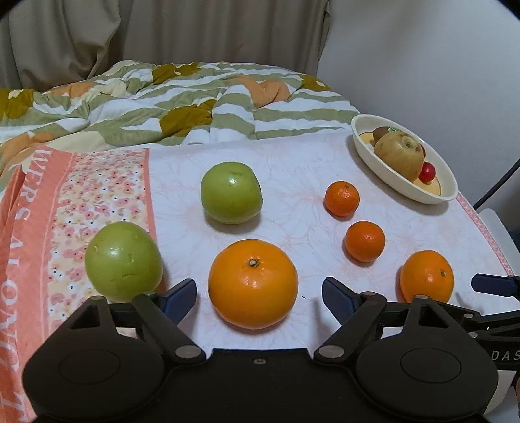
Tell me the width of the large orange near (253, 283) in the real world.
A. 2.8 centimetres B. 5.6 centimetres C. 11.3 centimetres

B

Could you work out the distance between the pink floral cloth near (97, 195) and the large orange near (253, 283)?
A. 12.7 centimetres B. 18.4 centimetres

B

Compare the rumpled striped quilt near (162, 97) with the pink floral cloth near (97, 195): which one is closer to the camera?
A. the rumpled striped quilt B. the pink floral cloth

B

How much distance separates the camera from the large orange near (253, 283)?
A. 34.5 centimetres B. 8.4 centimetres C. 13.4 centimetres D. 21.5 centimetres

C

